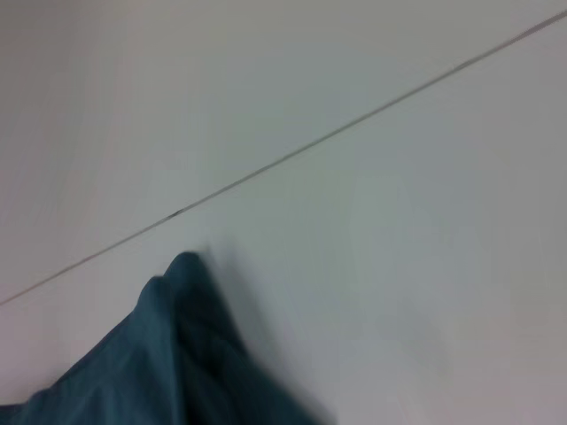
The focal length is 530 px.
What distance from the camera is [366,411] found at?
0.976 ft

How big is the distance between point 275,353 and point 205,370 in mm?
47

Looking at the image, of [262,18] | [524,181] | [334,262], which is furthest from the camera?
[262,18]

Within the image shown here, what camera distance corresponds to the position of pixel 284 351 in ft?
1.109

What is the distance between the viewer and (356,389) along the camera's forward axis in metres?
0.304

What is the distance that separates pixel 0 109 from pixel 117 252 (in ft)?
1.145

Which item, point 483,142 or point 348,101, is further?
point 348,101

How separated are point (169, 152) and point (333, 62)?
16.5 centimetres

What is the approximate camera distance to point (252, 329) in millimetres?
358

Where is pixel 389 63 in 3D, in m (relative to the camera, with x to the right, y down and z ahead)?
(0.069, -0.104, 0.371)

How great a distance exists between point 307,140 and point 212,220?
97 millimetres

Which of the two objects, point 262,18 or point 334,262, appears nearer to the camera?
point 334,262

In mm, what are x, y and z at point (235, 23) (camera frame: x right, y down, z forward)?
(-48, -170, 480)

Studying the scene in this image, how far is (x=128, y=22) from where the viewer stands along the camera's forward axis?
582 millimetres

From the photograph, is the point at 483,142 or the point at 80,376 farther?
the point at 80,376

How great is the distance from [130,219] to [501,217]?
0.307m

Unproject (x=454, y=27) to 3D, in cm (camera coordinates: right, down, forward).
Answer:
(10.8, -12.1, 35.2)

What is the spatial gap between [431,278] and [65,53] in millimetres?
528

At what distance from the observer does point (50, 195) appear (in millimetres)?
549

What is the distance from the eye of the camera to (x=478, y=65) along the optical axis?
0.332 metres

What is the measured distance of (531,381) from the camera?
0.850 feet

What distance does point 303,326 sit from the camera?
1.105ft

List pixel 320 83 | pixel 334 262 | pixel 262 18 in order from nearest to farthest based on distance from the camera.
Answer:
pixel 334 262
pixel 320 83
pixel 262 18
